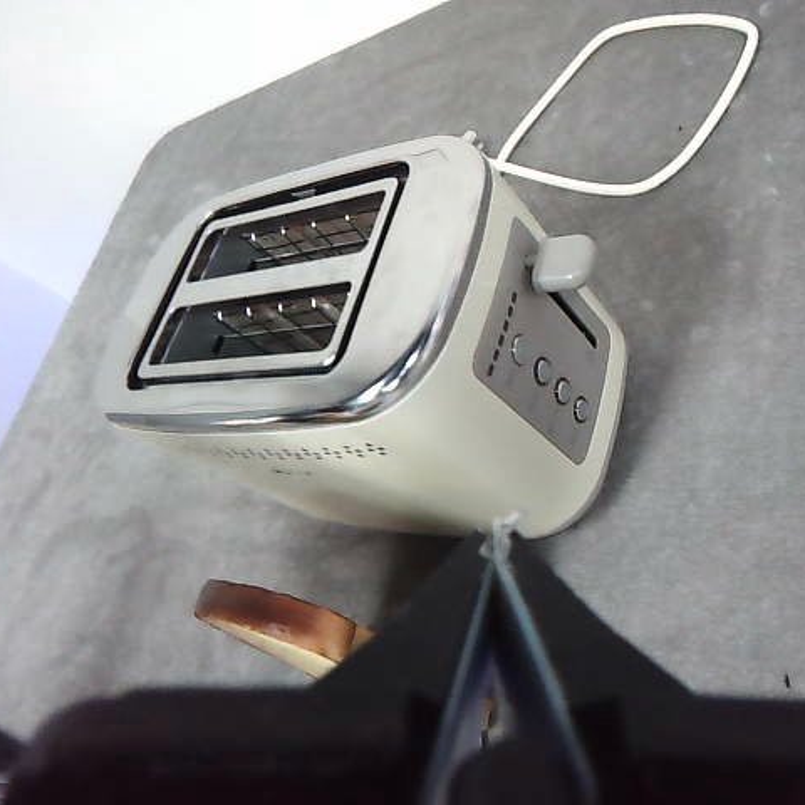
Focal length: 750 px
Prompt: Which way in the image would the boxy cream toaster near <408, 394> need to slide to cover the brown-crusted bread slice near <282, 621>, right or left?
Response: left

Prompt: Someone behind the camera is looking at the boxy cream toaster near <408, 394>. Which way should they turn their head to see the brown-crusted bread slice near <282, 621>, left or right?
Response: left

